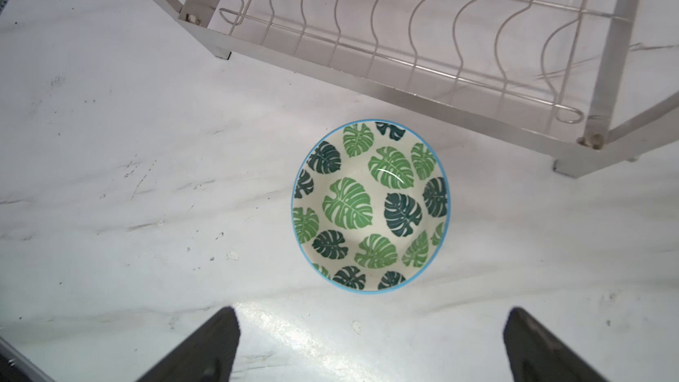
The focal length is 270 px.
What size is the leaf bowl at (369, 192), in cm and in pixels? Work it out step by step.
True span: about 12.2 cm
Edge pixels: (292, 212), (449, 199)
Span in pixels = sqrt((449 - 292)^2 + (212 - 199)^2) = 158 px
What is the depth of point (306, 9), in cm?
32.2
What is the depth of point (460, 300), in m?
0.23
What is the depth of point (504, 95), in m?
0.26
